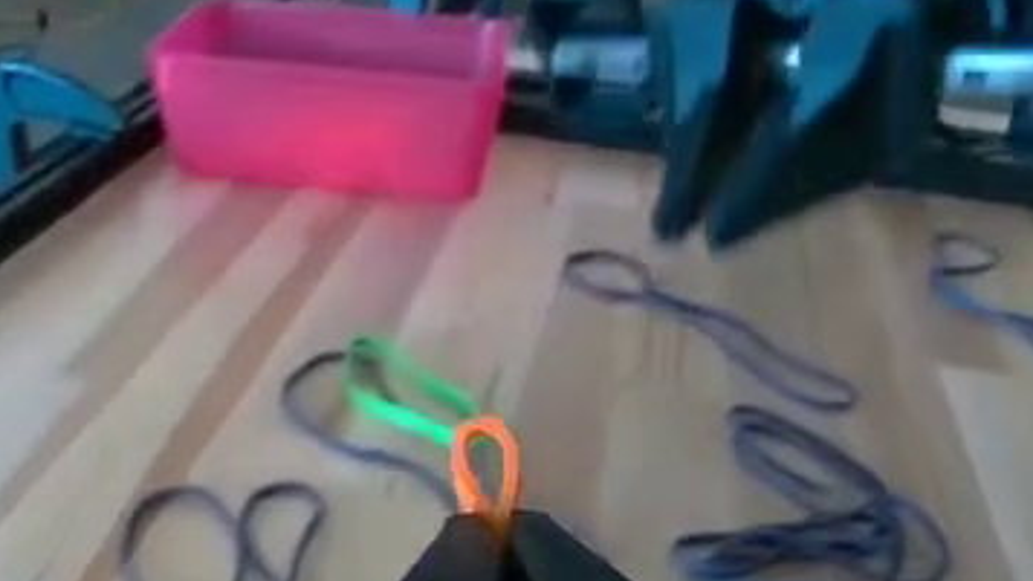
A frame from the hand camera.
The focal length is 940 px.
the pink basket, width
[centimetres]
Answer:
About 17.5 cm.
